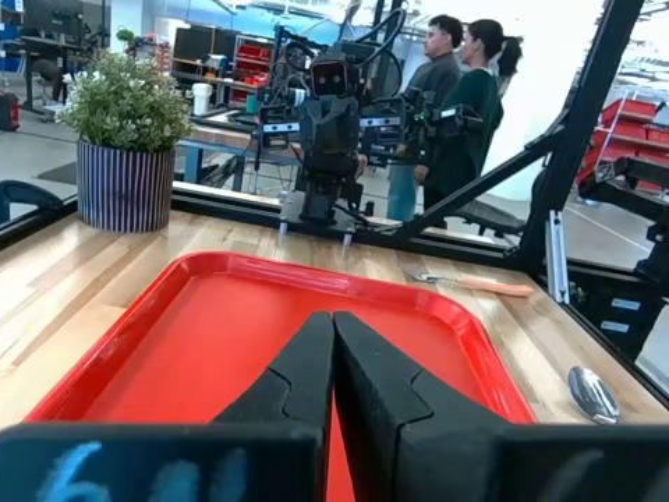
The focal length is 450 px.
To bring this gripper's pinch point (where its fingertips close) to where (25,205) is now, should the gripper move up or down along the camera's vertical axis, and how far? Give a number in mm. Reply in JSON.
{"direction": "up", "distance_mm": 83}

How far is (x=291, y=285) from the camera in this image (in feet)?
1.78

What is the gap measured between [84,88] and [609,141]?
578.6 cm

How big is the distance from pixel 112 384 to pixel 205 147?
4.625ft

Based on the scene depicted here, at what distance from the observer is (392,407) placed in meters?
0.06

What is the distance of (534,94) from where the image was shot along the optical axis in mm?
4329

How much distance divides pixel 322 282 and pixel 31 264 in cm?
33.2

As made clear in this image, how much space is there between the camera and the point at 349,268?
2.097ft

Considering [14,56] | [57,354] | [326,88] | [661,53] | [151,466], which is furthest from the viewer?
[661,53]

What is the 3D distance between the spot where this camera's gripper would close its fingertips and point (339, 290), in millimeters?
435

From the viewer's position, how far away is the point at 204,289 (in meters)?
0.49

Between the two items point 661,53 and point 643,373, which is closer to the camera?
point 643,373

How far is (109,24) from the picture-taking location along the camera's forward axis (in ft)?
13.21

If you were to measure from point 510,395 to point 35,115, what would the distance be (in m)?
5.43

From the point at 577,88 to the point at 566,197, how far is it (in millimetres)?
158

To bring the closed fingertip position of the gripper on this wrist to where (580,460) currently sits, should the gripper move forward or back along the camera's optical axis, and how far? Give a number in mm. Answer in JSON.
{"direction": "back", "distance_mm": 72}

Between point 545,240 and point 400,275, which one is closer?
point 400,275

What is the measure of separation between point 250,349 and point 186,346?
5.7cm

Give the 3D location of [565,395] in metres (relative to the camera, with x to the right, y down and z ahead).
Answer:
(0.217, 0.137, 0.445)

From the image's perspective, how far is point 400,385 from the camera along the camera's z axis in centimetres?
6.9

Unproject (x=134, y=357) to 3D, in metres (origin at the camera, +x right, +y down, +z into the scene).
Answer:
(-0.165, 0.088, 0.358)

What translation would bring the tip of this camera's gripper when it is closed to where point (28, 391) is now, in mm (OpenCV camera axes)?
(-221, 81, 194)

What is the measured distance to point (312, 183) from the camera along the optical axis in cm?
72.8

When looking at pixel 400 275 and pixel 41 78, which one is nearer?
pixel 400 275

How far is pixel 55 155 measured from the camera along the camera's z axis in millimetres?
3979

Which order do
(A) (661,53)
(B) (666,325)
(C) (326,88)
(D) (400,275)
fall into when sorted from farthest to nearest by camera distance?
(A) (661,53)
(B) (666,325)
(D) (400,275)
(C) (326,88)

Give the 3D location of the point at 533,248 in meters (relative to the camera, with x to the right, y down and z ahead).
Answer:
(0.314, -0.003, 0.746)
